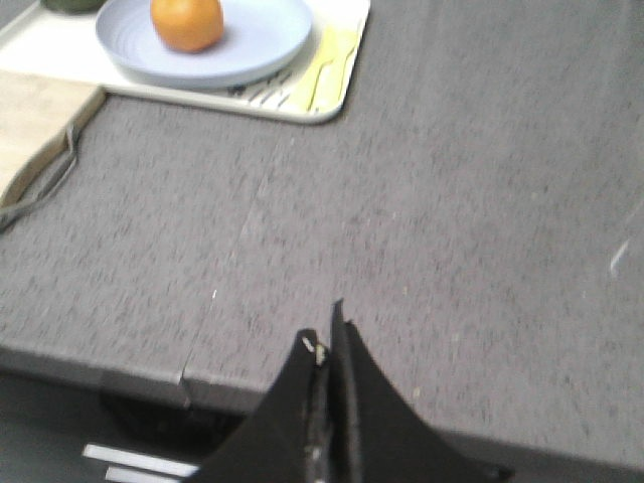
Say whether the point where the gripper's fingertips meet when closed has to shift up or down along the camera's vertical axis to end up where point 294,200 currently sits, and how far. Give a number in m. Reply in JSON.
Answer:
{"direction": "up", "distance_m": 0.055}

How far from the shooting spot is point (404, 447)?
6.8cm

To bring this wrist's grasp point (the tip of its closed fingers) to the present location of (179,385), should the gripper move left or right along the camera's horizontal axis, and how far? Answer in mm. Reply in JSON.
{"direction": "left", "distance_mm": 87}

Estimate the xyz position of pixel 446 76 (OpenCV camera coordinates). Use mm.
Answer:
(137, -164, 533)

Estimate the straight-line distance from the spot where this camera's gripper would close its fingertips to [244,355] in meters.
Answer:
0.204

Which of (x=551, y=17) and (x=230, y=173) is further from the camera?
(x=551, y=17)

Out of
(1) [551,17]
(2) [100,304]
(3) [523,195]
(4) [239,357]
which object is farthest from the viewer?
(1) [551,17]

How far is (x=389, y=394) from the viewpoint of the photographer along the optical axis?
0.271 ft

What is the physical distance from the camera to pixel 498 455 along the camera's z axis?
0.290 m

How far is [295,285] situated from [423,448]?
0.279m

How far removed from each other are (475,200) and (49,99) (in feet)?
1.271

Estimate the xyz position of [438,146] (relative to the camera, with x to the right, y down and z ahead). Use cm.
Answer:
(10.9, -7.6, 45.3)

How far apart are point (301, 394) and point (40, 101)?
0.467 meters

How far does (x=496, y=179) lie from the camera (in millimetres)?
426

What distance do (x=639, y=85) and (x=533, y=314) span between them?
35.1 cm

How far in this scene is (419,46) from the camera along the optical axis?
574 mm

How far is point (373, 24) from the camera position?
1.991 ft

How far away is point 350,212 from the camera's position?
0.392 meters

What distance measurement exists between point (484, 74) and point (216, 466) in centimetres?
54.7

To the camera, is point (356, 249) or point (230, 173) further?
point (230, 173)

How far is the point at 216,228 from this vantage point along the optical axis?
1.236ft

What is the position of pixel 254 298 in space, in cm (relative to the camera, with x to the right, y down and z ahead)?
(-4.4, 4.7, 33.7)

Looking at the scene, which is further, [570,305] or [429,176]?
[429,176]

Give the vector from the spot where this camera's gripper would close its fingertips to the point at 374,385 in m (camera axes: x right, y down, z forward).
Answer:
(0.007, -0.005, -0.031)

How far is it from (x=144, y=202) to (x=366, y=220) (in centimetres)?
17.6

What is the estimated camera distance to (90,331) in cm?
31.8

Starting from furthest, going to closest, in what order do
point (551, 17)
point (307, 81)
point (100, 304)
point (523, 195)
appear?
1. point (551, 17)
2. point (307, 81)
3. point (523, 195)
4. point (100, 304)
